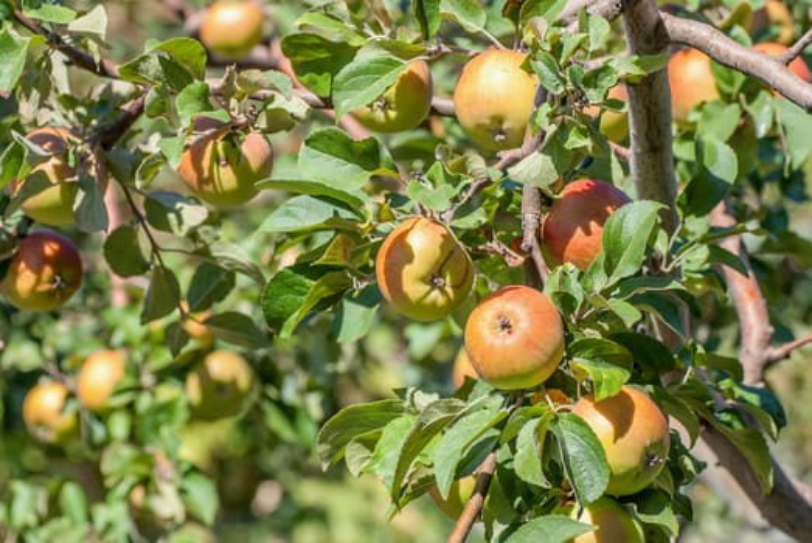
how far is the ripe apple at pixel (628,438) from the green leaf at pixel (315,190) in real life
1.0 feet.

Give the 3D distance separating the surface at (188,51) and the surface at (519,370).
1.3 feet.

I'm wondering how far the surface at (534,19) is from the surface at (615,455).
1.1 feet.

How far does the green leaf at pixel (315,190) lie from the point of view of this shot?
4.6 feet.

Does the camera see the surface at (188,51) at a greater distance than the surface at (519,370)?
Yes.

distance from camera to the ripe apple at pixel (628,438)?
4.3 feet.

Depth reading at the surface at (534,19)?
4.6 feet.

